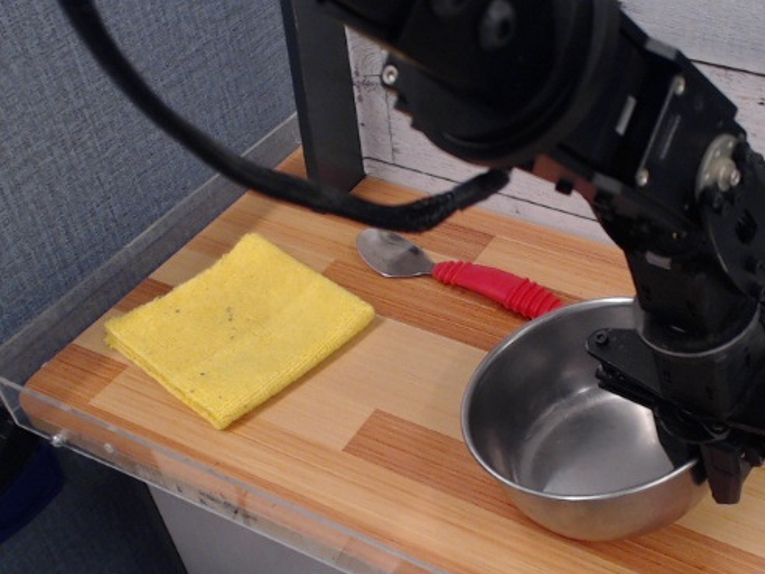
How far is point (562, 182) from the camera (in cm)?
23.7
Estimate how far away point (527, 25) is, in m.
0.173
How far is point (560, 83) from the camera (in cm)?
17.7
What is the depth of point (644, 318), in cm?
30.1
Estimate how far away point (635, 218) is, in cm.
24.8
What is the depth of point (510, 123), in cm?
18.2
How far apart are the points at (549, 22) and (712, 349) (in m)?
0.137
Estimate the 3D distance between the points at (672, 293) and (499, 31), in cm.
12.7
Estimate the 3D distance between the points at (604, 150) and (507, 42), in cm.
4.8
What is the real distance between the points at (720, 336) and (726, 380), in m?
0.025
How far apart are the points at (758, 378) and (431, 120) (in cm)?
17.7
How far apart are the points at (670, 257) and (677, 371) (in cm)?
5.9
